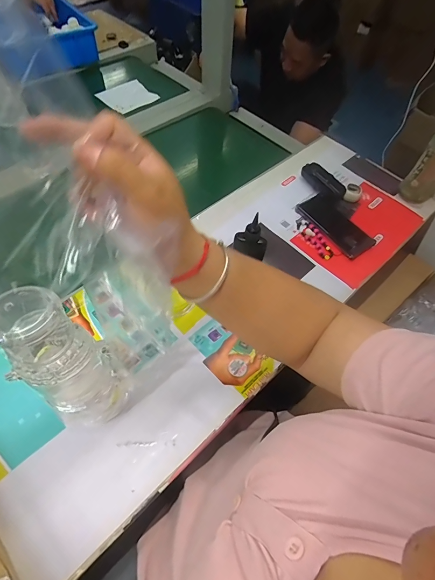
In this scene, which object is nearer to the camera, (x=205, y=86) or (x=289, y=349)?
(x=289, y=349)

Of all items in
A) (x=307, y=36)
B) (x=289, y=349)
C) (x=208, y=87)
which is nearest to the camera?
(x=289, y=349)

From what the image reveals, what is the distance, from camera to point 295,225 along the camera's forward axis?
689 mm

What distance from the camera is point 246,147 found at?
39.48 inches

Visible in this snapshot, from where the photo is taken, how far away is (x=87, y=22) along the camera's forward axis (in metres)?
0.955

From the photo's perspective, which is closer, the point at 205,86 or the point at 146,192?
the point at 146,192

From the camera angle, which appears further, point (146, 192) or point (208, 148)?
point (208, 148)

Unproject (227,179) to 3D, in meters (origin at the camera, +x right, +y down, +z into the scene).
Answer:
(0.038, -0.402, 1.179)

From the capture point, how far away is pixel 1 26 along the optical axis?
1.023 metres

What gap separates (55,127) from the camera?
0.705 feet

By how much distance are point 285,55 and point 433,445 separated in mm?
1409

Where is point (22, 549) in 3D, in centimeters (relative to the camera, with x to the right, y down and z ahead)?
(-23.0, 30.7, 38.3)

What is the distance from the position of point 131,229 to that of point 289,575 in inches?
10.41

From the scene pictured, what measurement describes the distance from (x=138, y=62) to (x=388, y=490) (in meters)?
1.373

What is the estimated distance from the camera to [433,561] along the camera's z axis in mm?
83

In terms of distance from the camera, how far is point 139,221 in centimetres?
23.6

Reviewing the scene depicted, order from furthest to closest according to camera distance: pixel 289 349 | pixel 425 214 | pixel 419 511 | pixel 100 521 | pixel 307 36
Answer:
1. pixel 307 36
2. pixel 425 214
3. pixel 100 521
4. pixel 289 349
5. pixel 419 511

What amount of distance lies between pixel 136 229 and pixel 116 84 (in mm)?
1018

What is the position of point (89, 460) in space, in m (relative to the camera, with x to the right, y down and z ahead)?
(-0.172, 0.229, 0.434)

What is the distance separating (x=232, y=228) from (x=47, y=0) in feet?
3.256

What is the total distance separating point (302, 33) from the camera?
42.73 inches

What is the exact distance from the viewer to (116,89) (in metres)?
0.984

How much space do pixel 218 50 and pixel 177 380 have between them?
2.765ft
